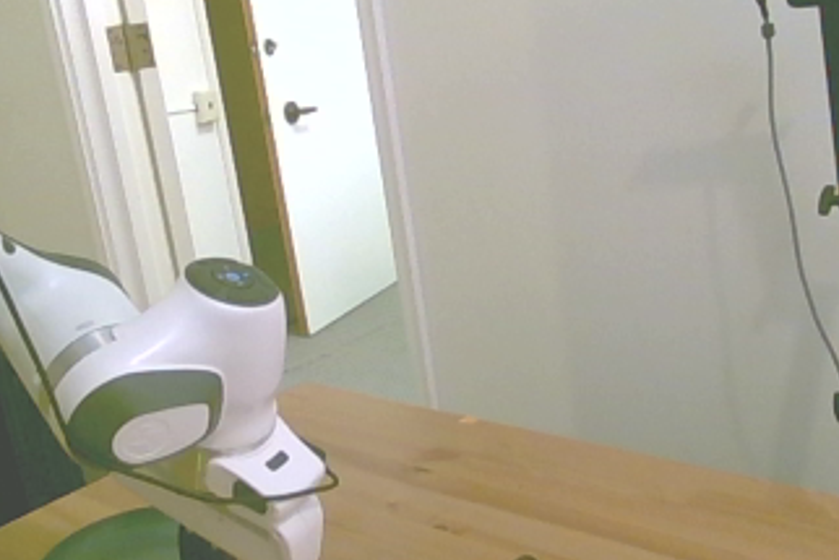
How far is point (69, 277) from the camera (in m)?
0.74
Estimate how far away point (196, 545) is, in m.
0.87
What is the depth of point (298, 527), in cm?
78.8
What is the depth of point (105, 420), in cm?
66.6
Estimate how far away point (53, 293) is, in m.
0.73
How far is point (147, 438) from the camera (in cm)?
68.9
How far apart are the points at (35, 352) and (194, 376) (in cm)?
11.4
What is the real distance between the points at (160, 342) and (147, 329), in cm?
1.4
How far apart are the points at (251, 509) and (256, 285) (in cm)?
17.8
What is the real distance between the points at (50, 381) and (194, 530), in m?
0.23
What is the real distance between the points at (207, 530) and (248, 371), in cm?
18.5
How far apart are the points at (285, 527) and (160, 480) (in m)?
0.13
